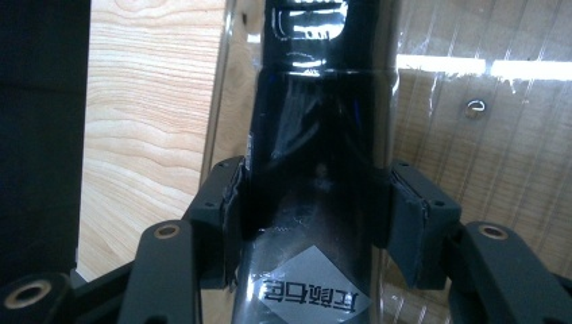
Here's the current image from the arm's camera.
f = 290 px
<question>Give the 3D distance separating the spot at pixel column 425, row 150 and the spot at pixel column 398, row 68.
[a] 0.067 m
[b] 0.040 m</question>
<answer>[b] 0.040 m</answer>
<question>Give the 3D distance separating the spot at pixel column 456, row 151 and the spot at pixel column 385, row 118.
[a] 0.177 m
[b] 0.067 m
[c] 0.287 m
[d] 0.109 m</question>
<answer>[b] 0.067 m</answer>
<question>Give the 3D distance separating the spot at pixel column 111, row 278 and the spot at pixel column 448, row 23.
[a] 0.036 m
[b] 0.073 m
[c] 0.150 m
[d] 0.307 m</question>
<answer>[c] 0.150 m</answer>
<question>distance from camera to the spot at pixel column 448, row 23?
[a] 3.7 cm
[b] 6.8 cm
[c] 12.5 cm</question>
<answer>[c] 12.5 cm</answer>
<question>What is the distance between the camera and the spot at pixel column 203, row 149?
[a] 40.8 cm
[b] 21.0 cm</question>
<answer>[b] 21.0 cm</answer>
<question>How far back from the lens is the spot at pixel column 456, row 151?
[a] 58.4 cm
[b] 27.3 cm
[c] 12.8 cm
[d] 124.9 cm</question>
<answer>[c] 12.8 cm</answer>
